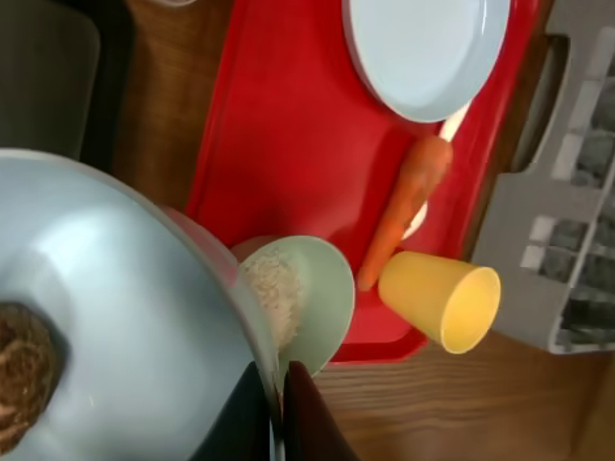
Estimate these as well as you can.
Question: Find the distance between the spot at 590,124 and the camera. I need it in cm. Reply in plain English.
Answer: The spot at 590,124 lies at roughly 42.4 cm from the camera.

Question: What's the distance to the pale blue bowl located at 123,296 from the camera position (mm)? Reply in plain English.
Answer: Along the camera's viewing axis, the pale blue bowl located at 123,296 is 135 mm out.

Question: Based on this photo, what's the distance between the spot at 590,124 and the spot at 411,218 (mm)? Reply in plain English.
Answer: The Euclidean distance from the spot at 590,124 to the spot at 411,218 measures 216 mm.

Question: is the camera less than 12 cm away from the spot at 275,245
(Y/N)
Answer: N

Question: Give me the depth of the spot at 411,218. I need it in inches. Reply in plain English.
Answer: Measured from the camera, the spot at 411,218 is 14.4 in away.

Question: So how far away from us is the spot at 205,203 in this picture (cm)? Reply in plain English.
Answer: The spot at 205,203 sits 28.3 cm from the camera.

